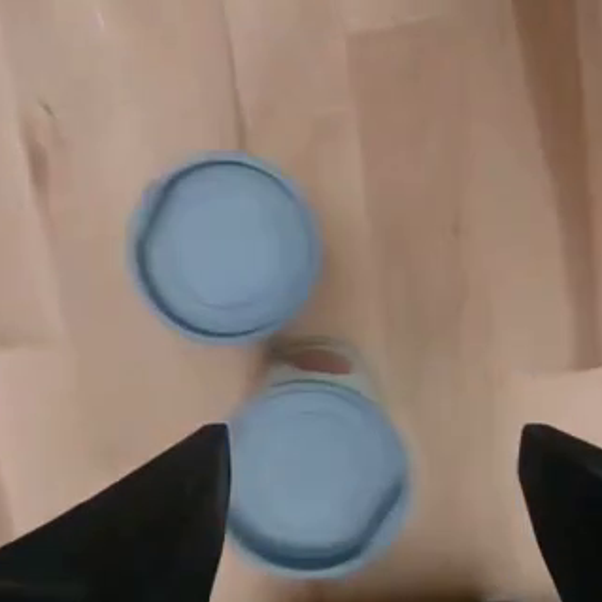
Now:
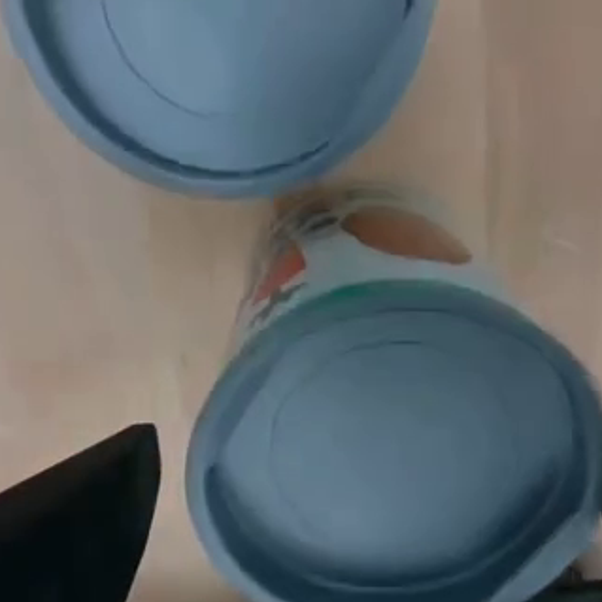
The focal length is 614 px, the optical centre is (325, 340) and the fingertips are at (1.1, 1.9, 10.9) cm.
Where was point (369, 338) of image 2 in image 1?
[290, 411]
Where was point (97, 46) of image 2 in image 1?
[166, 270]
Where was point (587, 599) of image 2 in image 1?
out of view
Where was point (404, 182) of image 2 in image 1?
[334, 337]
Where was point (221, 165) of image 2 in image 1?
[224, 330]
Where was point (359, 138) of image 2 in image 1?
[293, 311]
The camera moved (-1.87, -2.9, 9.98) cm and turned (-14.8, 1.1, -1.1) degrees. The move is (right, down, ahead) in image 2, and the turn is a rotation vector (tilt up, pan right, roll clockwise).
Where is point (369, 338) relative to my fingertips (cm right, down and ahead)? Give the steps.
Same point in image 1: (290, 411)
Lens distortion: small
Corrected for the turn = (290, 411) rotated by (14.8, -1.1, 1.1) degrees = (278, 251)
Disparity in x = 278 - 369 = -91 px
Pixels from centre = 278 - 325 = -47 px
Depth = (focal length * move right - pixels from centre * move ahead) / disparity = (614 * (-1.87) - (-47) * 9.98) / (-91) = (-1148.18 - (-469.06)) / (-91) = -679.12 / (-91) = 7.5 cm
Right of the camera = (x - centre x) * depth / focal length = (369 - 325) * 7.5 / 614 = 0.5 cm
Down from the camera = (y - centre y) * depth / focal length = (338 - 340) * 7.5 / 614 = 0.0 cm
From the fingertips = (right, down, depth) - fingertips = (0.5, 0.0, 7.5) - (1.1, 1.9, 10.9) = (-0.6, -1.9, -3.4) cm
Between the fingers? no
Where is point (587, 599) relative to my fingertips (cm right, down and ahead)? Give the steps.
Same point in image 1: out of view, so can't triangulate
Depth ≈ 18.3 cm
Right of the camera = (x - centre x) * depth / focal length = (587 - 325) * 18.3 / 614 = 7.8 cm
Down from the camera = (y - centre y) * depth / focal length = (599 - 340) * 18.3 / 614 = 7.7 cm
From the fingertips = (right, down, depth) - fingertips = (7.8, 7.7, 18.3) - (1.1, 1.9, 10.9) = (6.7, 5.8, 7.4) cm
Between the fingers? no
